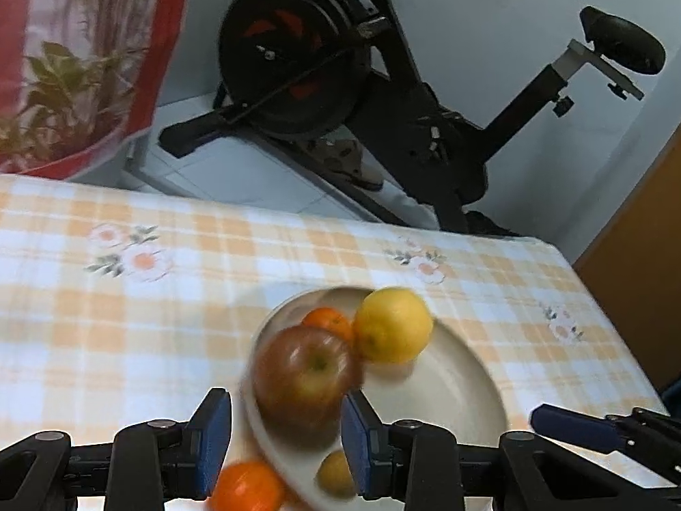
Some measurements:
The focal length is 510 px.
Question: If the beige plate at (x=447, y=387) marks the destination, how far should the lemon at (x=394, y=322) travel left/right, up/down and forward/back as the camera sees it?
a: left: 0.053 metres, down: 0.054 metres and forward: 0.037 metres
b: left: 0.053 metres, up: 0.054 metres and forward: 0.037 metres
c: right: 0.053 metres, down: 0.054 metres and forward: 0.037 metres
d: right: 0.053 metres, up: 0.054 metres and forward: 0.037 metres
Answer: c

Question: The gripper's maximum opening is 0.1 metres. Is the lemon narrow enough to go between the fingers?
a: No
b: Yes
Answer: b

